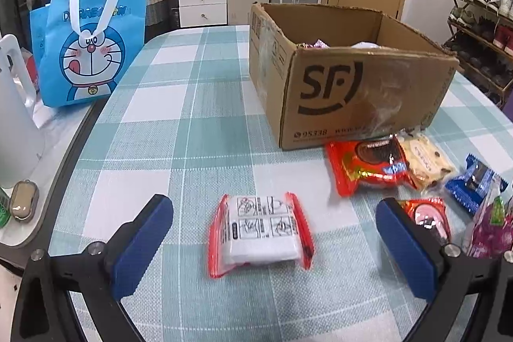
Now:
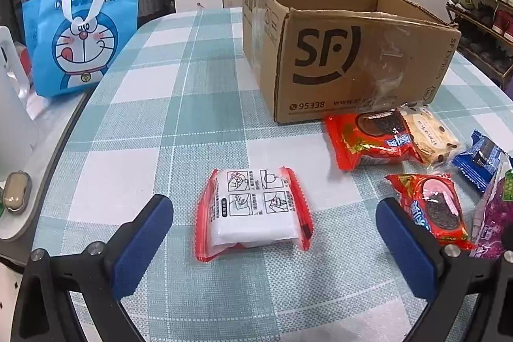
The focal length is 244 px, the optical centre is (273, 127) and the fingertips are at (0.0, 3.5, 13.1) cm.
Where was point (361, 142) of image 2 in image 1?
[360, 170]
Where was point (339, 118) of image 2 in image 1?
[340, 145]
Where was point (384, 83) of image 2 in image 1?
[383, 111]
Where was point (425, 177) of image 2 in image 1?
[418, 202]
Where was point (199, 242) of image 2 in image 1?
[211, 261]
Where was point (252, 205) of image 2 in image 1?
[260, 229]
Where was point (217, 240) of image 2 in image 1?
[228, 259]
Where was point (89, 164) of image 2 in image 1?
[102, 183]
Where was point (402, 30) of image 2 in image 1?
[402, 63]
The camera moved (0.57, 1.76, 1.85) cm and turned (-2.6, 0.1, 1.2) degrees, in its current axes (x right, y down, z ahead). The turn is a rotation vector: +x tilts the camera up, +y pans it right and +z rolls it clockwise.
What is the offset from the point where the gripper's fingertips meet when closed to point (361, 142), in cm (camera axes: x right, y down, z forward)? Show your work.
Same point in image 1: (360, 170)
Lens distortion: too large to triangulate
Estimated depth: about 22.4 cm
Right of the camera: about 8.5 cm
Down from the camera: about 1.5 cm
Offset = (right, down, depth) - fingertips = (8.5, 1.5, 22.4) - (0.0, 3.5, 13.1) = (8.5, -2.0, 9.3) cm
Would the fingertips close on that exact spot? no
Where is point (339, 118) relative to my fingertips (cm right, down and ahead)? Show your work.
Same point in image 1: (340, 145)
Lens distortion: too large to triangulate
Estimated depth: about 27.0 cm
Right of the camera = (x - centre x) * depth / focal length = (339 - 273) * 27.0 / 244 = 7.3 cm
Down from the camera = (y - centre y) * depth / focal length = (118 - 127) * 27.0 / 244 = -1.0 cm
Offset = (right, down, depth) - fingertips = (7.3, -1.0, 27.0) - (0.0, 3.5, 13.1) = (7.3, -4.5, 13.9) cm
Would the fingertips close on that exact spot? no
